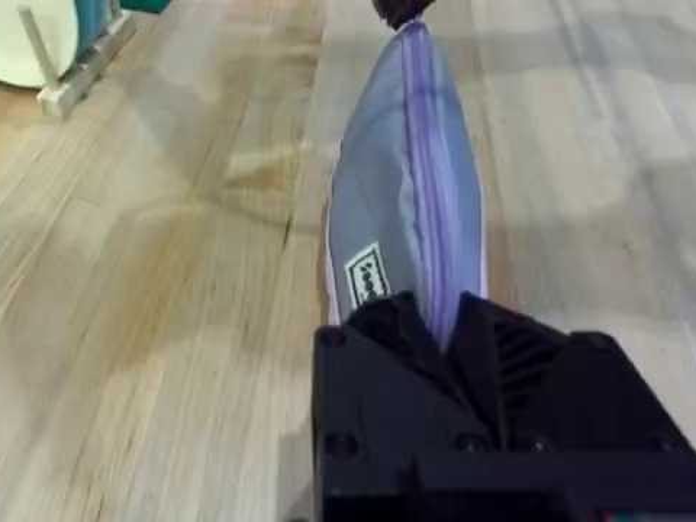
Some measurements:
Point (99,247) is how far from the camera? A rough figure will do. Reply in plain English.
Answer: Point (99,247) is at a depth of 29 centimetres.
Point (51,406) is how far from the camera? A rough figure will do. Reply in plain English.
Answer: Point (51,406) is at a depth of 23 centimetres.
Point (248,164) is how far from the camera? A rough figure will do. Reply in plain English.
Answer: Point (248,164) is at a depth of 35 centimetres.
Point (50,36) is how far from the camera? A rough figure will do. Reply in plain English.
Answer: Point (50,36) is at a depth of 33 centimetres.
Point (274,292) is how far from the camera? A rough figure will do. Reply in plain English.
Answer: Point (274,292) is at a depth of 29 centimetres.
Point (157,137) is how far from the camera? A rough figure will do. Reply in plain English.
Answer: Point (157,137) is at a depth of 36 centimetres.
